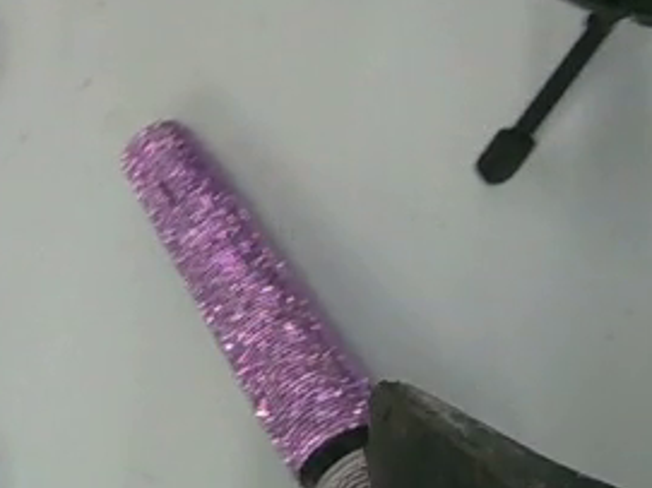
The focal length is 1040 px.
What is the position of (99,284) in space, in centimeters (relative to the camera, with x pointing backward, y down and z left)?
(-48.2, 1.9, 10.7)

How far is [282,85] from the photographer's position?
0.482 m

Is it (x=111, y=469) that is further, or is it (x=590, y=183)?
(x=111, y=469)

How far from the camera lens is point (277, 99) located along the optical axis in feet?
1.574

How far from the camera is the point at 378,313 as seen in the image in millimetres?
413

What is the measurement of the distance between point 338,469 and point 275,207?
0.144m

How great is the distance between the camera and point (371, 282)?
421mm

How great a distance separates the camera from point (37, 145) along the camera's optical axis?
21.36 inches

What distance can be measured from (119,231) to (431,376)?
0.175 m

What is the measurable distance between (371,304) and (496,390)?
0.199 feet

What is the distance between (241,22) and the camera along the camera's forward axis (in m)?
0.510

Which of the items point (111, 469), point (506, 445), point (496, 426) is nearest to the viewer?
point (506, 445)

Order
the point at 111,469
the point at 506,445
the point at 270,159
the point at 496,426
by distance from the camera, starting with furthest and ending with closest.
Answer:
the point at 270,159, the point at 111,469, the point at 496,426, the point at 506,445

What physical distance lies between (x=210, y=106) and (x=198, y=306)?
0.335ft

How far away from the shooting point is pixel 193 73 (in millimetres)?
511

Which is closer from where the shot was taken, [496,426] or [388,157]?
[496,426]

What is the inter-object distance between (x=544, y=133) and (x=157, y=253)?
6.78 inches

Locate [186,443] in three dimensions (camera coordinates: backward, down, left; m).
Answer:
(-0.426, 0.083, 0.058)

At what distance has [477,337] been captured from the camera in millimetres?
393

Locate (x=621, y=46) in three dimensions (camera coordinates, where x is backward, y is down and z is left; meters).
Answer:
(-0.417, -0.071, -0.103)

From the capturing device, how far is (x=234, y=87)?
19.48 inches

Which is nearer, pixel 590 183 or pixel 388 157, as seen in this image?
pixel 590 183

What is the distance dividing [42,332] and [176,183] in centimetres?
11.2
